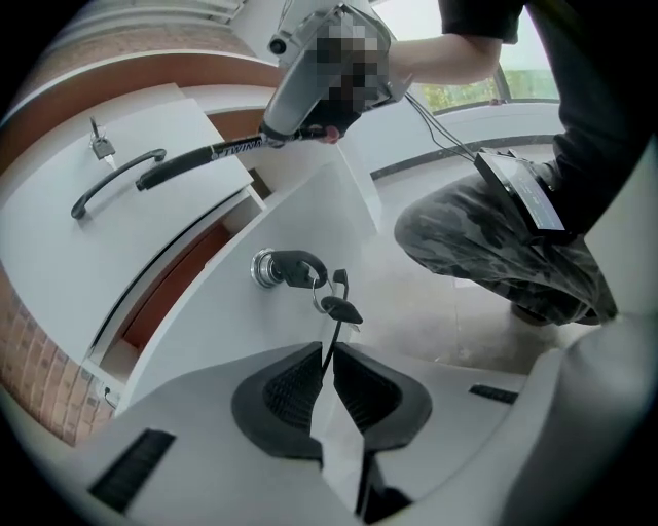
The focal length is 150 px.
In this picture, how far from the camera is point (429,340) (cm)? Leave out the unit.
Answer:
32.9
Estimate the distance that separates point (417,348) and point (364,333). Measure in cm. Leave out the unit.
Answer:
15.8
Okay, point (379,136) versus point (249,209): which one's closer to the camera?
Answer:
point (249,209)
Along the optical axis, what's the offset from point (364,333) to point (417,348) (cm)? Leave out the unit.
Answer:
-10.7
